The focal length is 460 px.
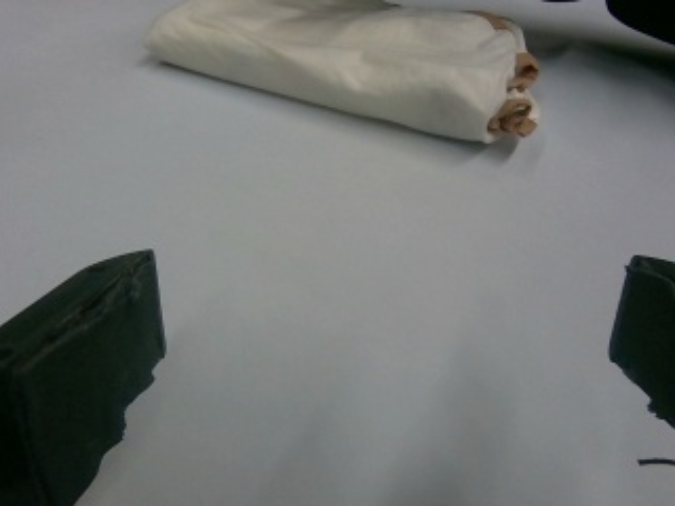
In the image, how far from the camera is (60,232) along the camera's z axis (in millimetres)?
181

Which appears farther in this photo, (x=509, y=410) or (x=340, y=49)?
(x=340, y=49)

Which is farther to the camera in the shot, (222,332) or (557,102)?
(557,102)

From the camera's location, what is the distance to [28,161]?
8.34 inches

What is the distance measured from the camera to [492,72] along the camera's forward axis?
0.219 meters

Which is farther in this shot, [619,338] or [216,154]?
[216,154]

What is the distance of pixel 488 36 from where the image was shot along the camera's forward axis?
24.9 cm

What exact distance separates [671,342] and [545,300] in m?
0.101

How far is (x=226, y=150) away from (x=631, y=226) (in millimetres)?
193

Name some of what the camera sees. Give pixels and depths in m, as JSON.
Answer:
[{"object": "bag", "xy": [351, 64], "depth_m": 0.242}]

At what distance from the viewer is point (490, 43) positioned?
9.57 inches

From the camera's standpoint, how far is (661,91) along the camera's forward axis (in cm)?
30.9

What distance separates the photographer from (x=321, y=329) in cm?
15.7

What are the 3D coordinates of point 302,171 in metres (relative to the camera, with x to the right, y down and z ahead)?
(-0.016, -0.038, 0.217)

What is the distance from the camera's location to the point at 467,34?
251 mm

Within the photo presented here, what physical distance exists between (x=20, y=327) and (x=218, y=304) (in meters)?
0.098

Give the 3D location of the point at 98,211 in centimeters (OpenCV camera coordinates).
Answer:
(-10.0, -1.7, 19.1)

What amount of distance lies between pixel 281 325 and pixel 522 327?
0.086 meters
